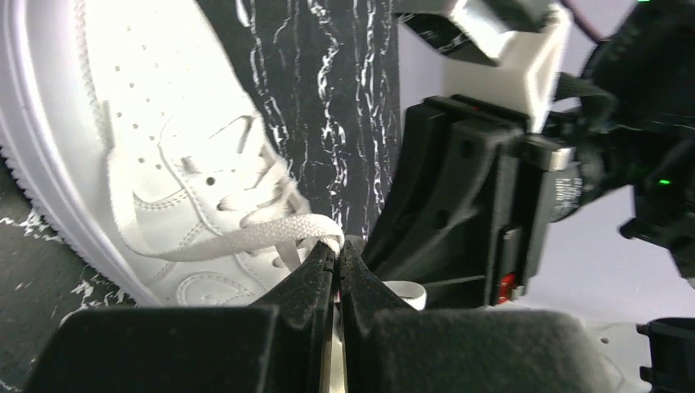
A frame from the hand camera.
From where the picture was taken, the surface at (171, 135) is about 15 centimeters away.
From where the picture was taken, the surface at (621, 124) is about 18 centimeters away.
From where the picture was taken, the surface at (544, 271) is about 68 centimeters away.
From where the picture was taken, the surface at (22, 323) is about 16 centimeters away.
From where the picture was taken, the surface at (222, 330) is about 3 centimeters away.
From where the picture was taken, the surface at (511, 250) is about 17 centimeters away.
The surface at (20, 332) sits 16 centimeters from the camera.
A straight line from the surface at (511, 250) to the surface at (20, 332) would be 23 centimeters long.
